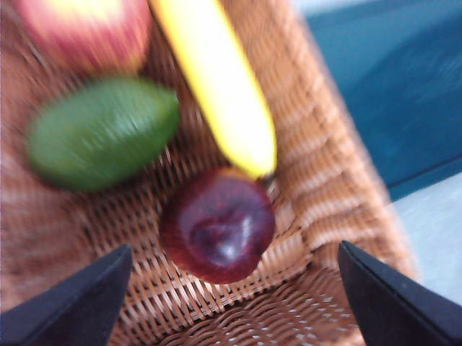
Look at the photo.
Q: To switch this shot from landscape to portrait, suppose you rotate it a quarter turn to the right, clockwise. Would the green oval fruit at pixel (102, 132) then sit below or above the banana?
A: Above
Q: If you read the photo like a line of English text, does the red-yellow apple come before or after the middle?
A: Before
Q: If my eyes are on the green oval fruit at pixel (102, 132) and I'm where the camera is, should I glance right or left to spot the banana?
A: Right
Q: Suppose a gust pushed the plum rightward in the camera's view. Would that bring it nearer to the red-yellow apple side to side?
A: No
